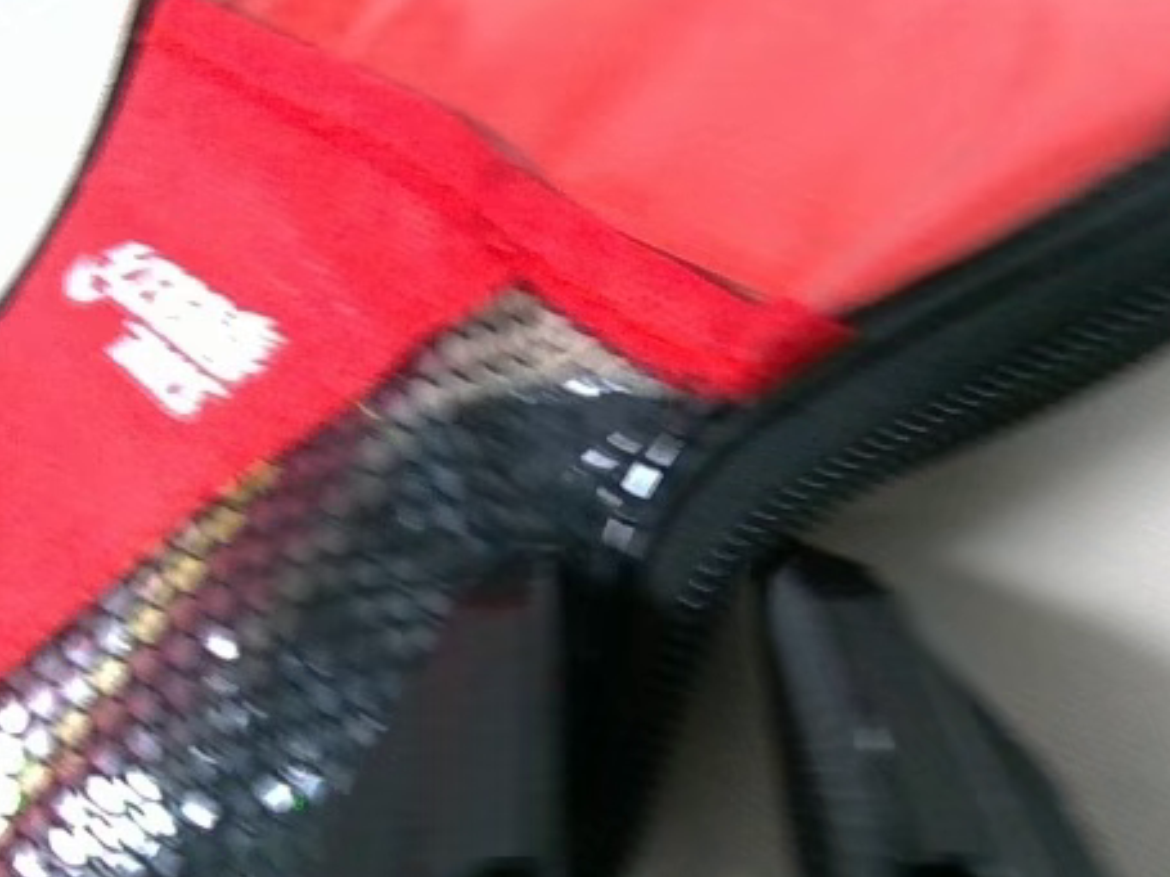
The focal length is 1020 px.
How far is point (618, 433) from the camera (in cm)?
9.4
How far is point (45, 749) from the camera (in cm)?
11.0
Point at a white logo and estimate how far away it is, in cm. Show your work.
Location: (191, 343)
Opposite edges: (121, 367), (200, 283)
Apparent span = sqrt((200 - 121)**2 + (367 - 283)**2) = 115 px
Physical span ~ 1.5 cm
Depth = focal length * physical span / apparent span = 1020 * 1.5 / 115 = 13.3 cm
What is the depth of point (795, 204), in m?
0.10
